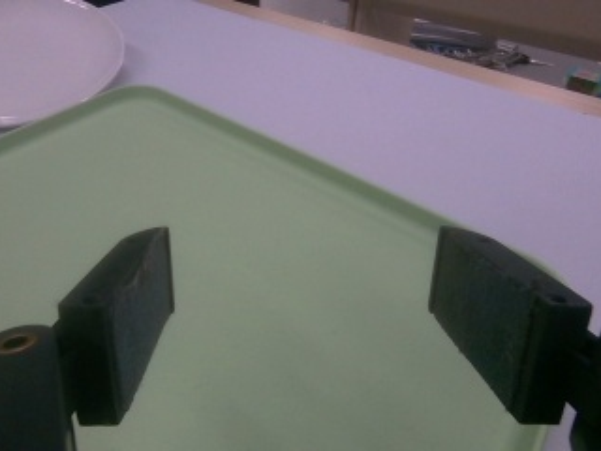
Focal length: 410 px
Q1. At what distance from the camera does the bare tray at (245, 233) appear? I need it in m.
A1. Looks like 0.258 meters.

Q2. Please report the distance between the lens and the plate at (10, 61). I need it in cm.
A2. Close to 38.5 centimeters.

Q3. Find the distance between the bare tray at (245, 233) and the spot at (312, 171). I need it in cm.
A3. It comes to 7.4 centimeters.

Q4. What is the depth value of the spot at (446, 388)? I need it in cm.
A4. I'd say 19.9 centimeters.

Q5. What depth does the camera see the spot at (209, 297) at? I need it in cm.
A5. About 22.4 centimeters.

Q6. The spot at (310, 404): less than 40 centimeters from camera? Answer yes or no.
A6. yes

